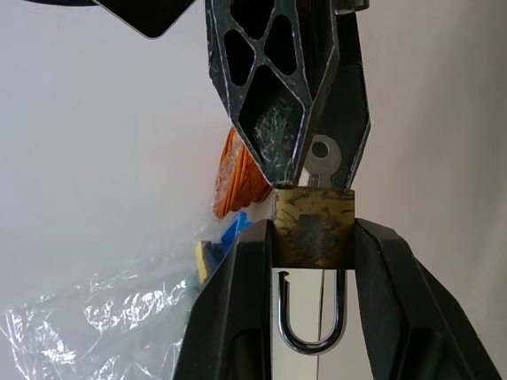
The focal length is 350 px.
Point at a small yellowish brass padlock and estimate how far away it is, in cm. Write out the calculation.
Location: (312, 228)
Opposite edges: (313, 187), (313, 268)
Apparent span = 268 − 187 = 81 px
Actual span ≈ 2.2 cm
Distance = focal length × actual span / apparent span = 350 × 2.2 / 81 = 9.5 cm
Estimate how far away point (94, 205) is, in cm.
63.0
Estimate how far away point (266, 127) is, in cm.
9.3
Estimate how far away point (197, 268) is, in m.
0.546
